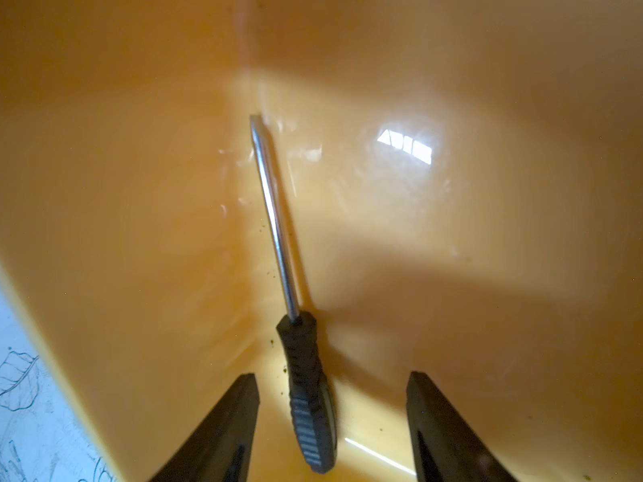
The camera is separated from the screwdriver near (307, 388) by 4 in.
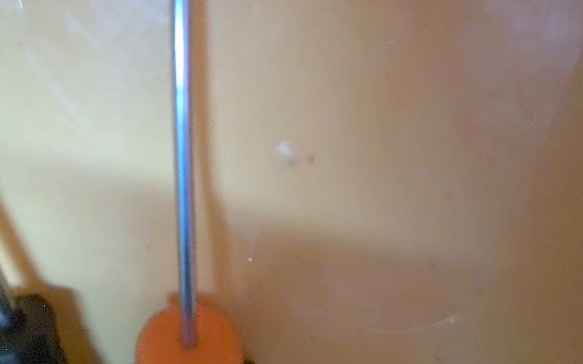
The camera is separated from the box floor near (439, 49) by 3 in.
